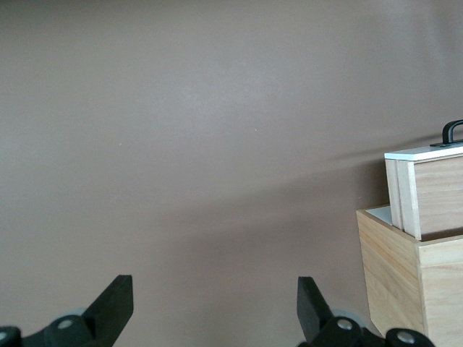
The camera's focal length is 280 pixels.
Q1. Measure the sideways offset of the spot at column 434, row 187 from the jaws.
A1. right 31.9 cm

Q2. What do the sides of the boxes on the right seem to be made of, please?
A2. Light-coloured wood

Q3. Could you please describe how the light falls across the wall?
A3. The light is soft and uneven, with a broad shadow stretching across the wall towards the right.

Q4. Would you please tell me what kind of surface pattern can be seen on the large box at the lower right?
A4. It has a fine, pale, streaky grain running across its sides.

